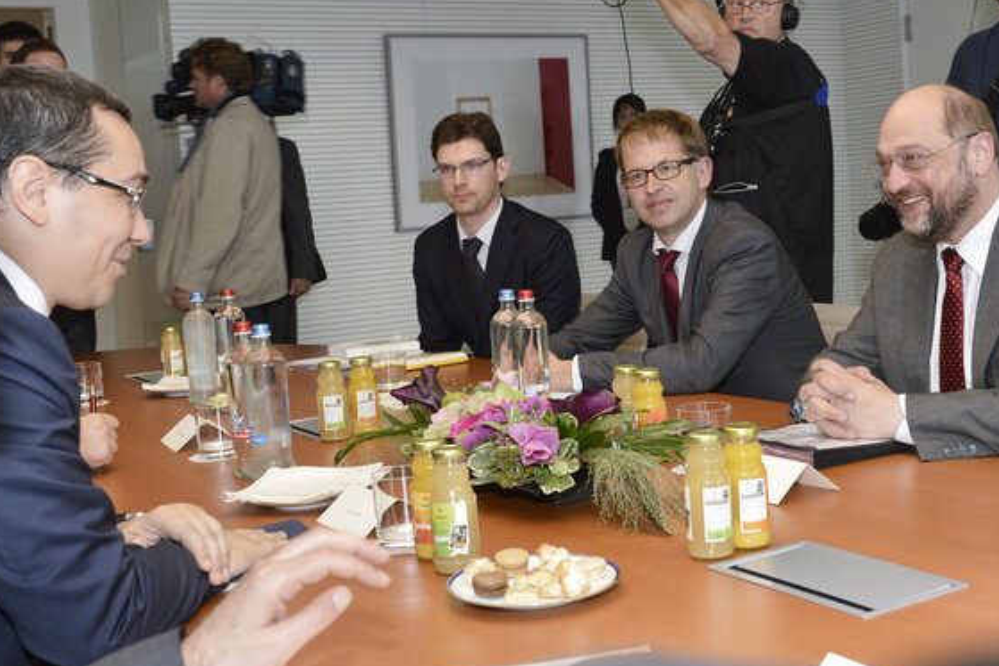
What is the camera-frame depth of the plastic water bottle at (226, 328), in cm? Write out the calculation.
Opposite edges: (221, 291), (226, 360)
Real size across the line of sight ≈ 19.3 cm
Size in pixels = sqrt((226 - 221)^2 + (360 - 291)^2) = 69 px
Focal length ≈ 1250 px
Distance from the camera = focal length * real size / size in pixels = 1250 * 19.3 / 69 = 349.6 cm
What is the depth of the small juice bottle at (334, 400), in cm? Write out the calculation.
Opposite edges: (329, 359), (336, 442)
Real size across the line of sight ≈ 17.1 cm
Size in pixels = sqrt((336 - 329)^2 + (442 - 359)^2) = 83 px
Distance from the camera = focal length * real size / size in pixels = 1250 * 17.1 / 83 = 257.5 cm
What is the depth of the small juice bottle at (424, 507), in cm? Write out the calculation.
Opposite edges: (428, 438), (418, 559)
Real size across the line of sight ≈ 16.4 cm
Size in pixels = sqrt((428 - 418)^2 + (559 - 438)^2) = 121 px
Distance from the camera = focal length * real size / size in pixels = 1250 * 16.4 / 121 = 169.4 cm
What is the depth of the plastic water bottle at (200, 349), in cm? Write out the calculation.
Opposite edges: (194, 292), (205, 404)
Real size across the line of sight ≈ 27.9 cm
Size in pixels = sqrt((205 - 194)^2 + (404 - 292)^2) = 113 px
Distance from the camera = focal length * real size / size in pixels = 1250 * 27.9 / 113 = 308.6 cm
